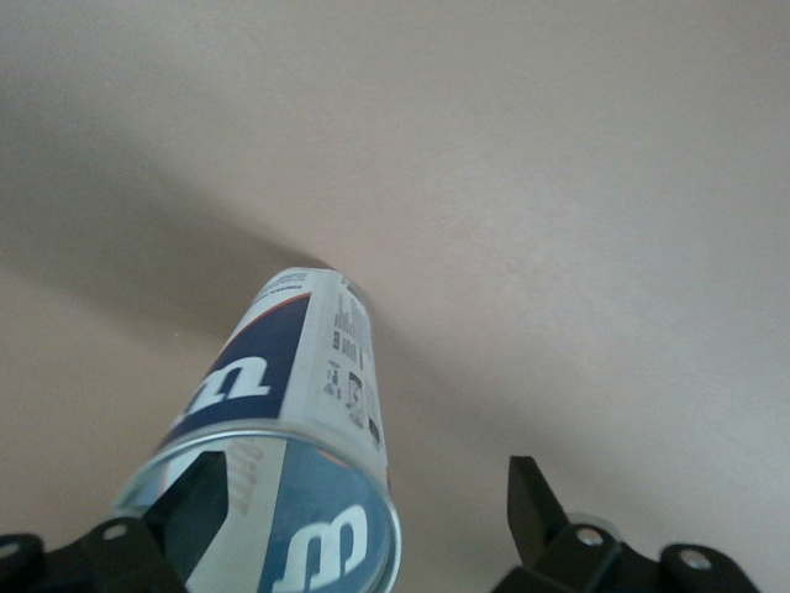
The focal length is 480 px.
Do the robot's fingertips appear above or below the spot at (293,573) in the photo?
above
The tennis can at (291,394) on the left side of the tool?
yes
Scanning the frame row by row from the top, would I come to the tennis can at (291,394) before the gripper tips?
yes
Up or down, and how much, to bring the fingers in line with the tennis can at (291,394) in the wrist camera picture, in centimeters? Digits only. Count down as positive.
-3.3
